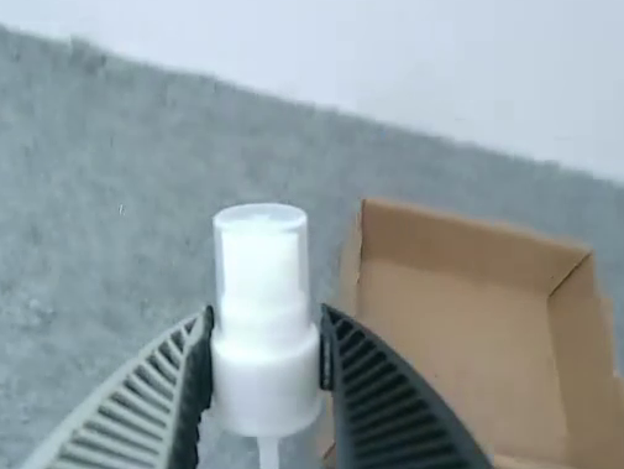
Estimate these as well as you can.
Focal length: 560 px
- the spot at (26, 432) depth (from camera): 31.6 cm
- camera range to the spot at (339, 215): 48.1 cm
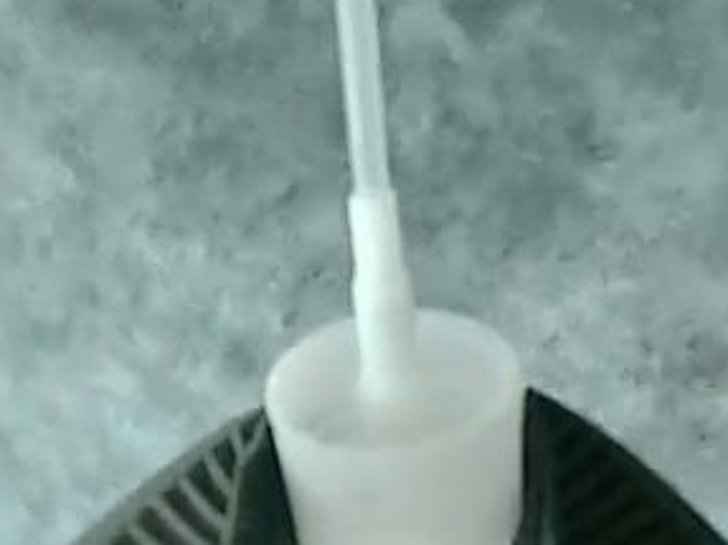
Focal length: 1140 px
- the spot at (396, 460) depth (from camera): 11.2 cm
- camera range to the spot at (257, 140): 19.4 cm
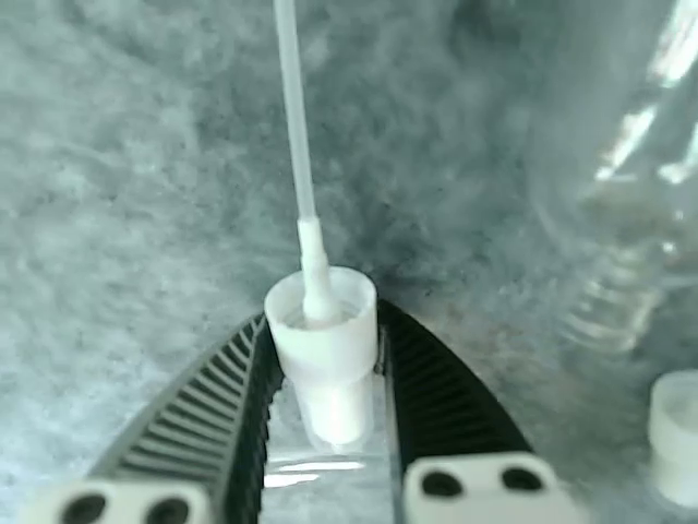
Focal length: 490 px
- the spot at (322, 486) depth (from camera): 15.6 cm
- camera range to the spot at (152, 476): 7.9 cm
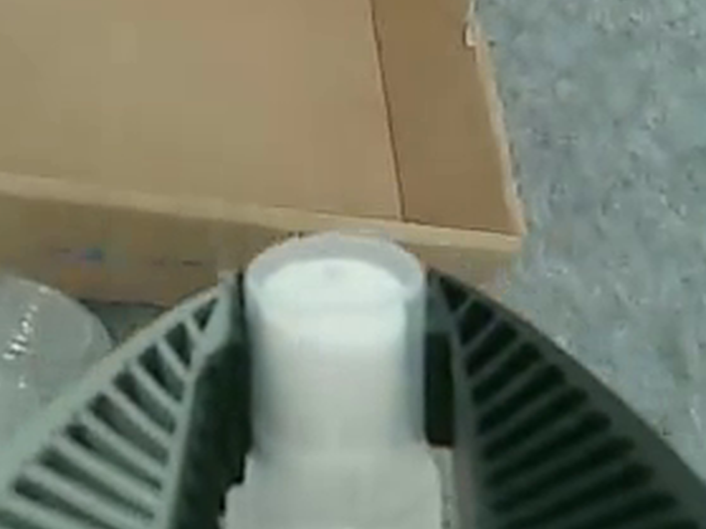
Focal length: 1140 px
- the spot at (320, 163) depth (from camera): 42.7 cm
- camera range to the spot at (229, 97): 42.3 cm
